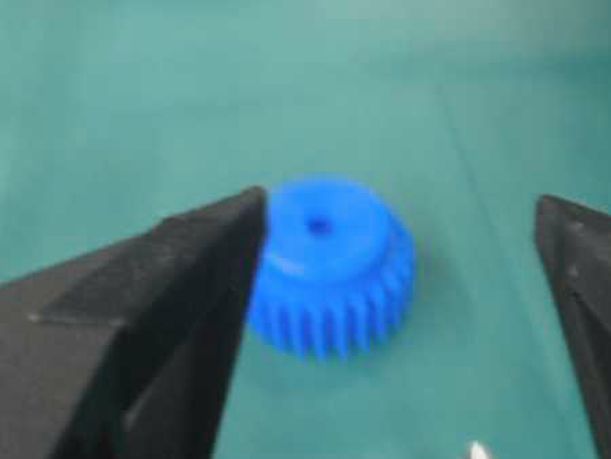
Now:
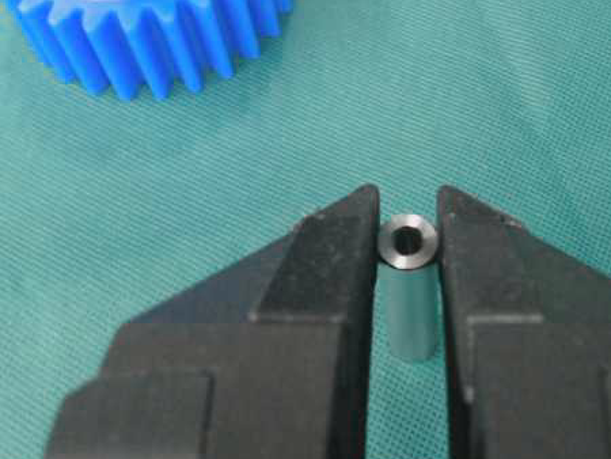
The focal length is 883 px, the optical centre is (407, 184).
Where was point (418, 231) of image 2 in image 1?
moved
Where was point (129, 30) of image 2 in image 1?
[317, 321]
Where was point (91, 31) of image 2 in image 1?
[295, 320]
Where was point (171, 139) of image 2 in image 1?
[327, 388]
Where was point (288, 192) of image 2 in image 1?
[400, 432]
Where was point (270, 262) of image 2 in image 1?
on the gripper
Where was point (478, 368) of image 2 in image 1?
on the gripper
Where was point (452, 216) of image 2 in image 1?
on the gripper
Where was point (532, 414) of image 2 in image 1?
on the gripper
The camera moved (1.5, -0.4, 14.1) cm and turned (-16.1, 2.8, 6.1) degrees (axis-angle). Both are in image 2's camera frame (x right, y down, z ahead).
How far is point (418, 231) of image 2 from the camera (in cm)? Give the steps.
Match in image 1: it moved, so can't triangulate
Depth by eye ~ 15.0 cm
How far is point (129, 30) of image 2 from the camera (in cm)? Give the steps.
Match in image 1: (317, 321)
Lens distortion: small
With the camera's turn undone = (317, 321) rotated by (16.1, -2.8, -6.1) degrees = (275, 83)
Parallax in x = 275 - 129 = 146 px
Pixels from centre = 275 - 407 = -132 px
Depth = (focal length * move right - pixels from centre * move ahead) / parallax = (883 * 1.5 - (-132) * 14.1) / 146 = (1324.5 - (-1861.2)) / 146 = 3185.7 / 146 = 21.8 cm
